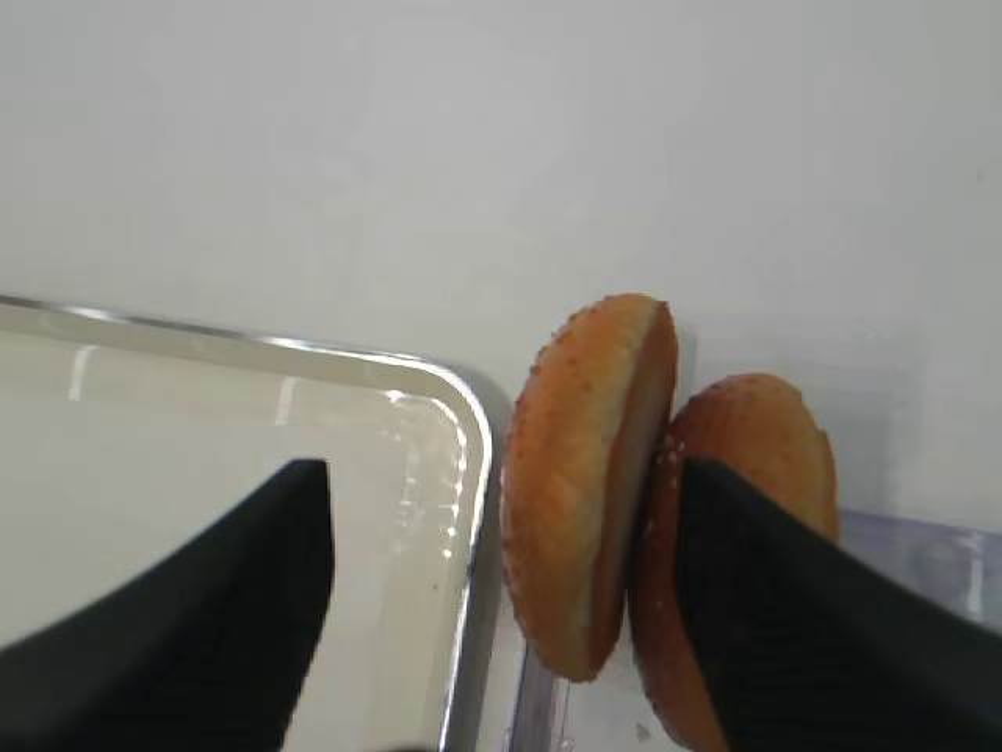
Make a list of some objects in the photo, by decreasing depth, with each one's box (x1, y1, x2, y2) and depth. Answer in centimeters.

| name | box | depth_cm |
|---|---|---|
| beige metal tray | [0, 298, 492, 750] | 27.1 |
| clear plastic container | [507, 512, 1002, 752] | 24.0 |
| orange bread roll | [629, 374, 838, 752] | 17.1 |
| orange bread roll | [501, 295, 678, 682] | 15.0 |

